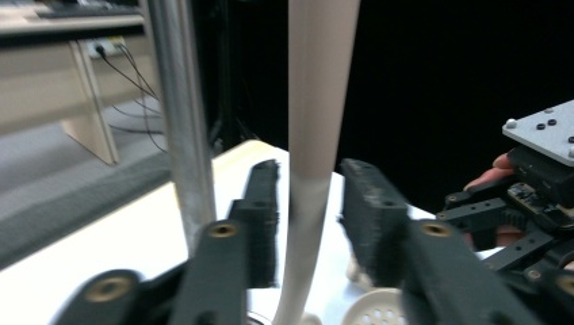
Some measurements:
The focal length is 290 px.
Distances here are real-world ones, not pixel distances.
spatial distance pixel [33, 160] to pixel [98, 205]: 0.63 m.
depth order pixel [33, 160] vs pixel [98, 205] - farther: Pixel [33, 160].
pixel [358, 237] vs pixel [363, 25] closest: Pixel [358, 237].
